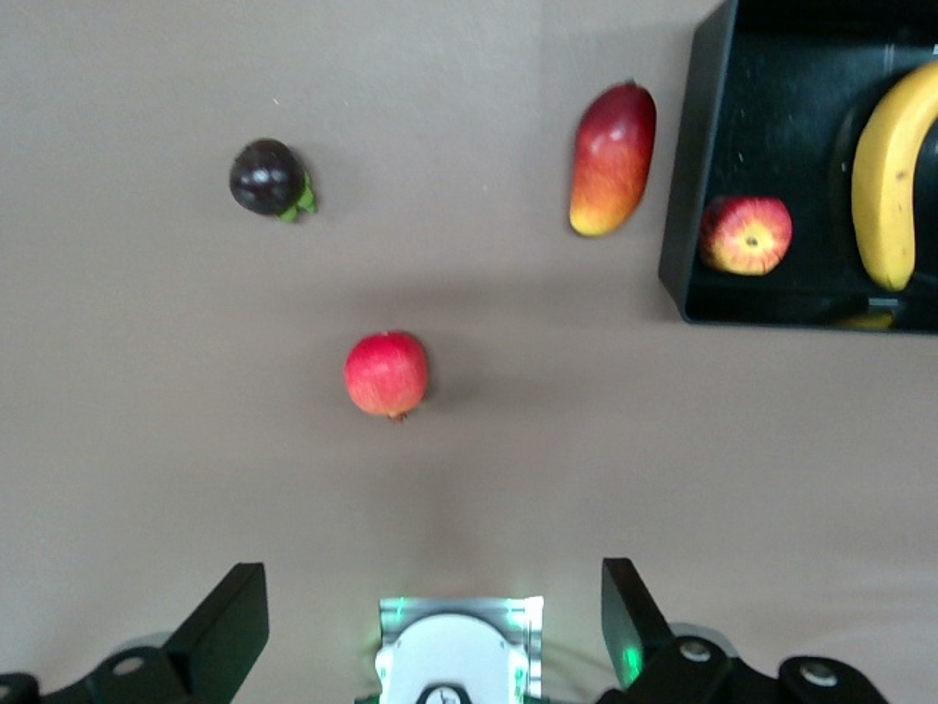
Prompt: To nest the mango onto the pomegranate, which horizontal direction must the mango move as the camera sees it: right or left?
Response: Left.

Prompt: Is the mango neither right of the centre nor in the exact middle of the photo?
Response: No.

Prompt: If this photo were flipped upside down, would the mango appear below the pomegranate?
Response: Yes.

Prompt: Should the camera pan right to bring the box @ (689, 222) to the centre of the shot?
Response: Yes.

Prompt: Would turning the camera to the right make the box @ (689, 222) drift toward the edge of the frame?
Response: No.

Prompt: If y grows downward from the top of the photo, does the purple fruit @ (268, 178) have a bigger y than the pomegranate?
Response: No.

